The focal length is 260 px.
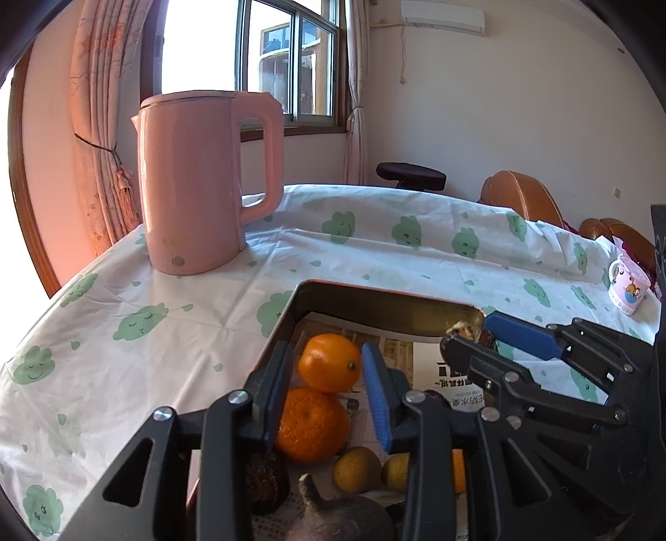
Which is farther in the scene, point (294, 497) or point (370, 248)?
point (370, 248)

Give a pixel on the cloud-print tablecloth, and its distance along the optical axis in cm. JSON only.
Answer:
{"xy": [166, 308], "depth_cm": 22.5}

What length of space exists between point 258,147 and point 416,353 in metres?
1.38

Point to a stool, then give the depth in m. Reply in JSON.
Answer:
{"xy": [410, 172], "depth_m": 1.755}

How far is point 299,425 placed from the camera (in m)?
0.11

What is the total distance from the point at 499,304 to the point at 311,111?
2.02 metres

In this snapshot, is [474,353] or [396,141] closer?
[474,353]

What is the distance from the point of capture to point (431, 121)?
1.86 m

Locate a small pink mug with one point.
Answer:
(628,287)

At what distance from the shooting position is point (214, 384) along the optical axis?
0.535 feet

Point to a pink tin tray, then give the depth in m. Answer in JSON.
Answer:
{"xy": [374, 296], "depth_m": 0.193}

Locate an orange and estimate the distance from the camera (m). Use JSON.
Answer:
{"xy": [330, 363], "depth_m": 0.109}

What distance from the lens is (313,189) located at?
0.37m

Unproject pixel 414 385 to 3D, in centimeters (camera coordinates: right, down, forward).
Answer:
(6.6, 7.5, 16.9)

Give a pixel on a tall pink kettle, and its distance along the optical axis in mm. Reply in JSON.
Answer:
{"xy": [195, 183], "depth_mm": 235}

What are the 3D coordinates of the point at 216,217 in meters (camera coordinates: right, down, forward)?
(-0.127, -0.078, 0.269)

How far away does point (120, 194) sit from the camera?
22.25 inches

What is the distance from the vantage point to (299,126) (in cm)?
145.7

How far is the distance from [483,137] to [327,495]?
8.603 ft

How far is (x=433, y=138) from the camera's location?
6.394 ft

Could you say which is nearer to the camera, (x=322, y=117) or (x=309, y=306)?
(x=309, y=306)

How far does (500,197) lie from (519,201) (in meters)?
0.33

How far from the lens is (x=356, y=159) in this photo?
2.08 metres
